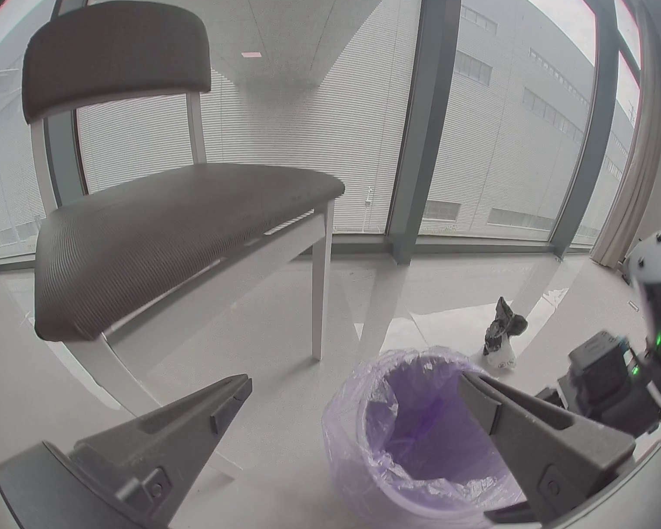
Does the camera see point (296, 453) at a greater distance than point (491, 365)?
A) No
B) Yes
Answer: A) No
What's the front-to-back distance from point (387, 419) to point (305, 427), relative to the camera?
A) 0.157m
B) 0.080m
Answer: A) 0.157m
How far is point (305, 427) located from point (232, 159)?
A) 0.916m
B) 0.490m
Answer: A) 0.916m
In this picture, how far from the camera is point (289, 429)?
A) 0.276m
B) 0.617m
C) 0.921m
D) 0.413m
Answer: D) 0.413m
Camera-to-point (232, 159) range?
A) 1.140m
B) 0.808m
Answer: B) 0.808m
Is the separation between point (496, 353) and the camera under 1m?
A) No
B) Yes
Answer: B) Yes
Quick check: how far is point (387, 419) from point (296, 453)?
A) 0.495m
B) 0.249m
C) 0.125m
Answer: B) 0.249m
How far do you reckon point (289, 429) is from point (496, 353)?
A) 0.293m
B) 0.575m
Answer: B) 0.575m
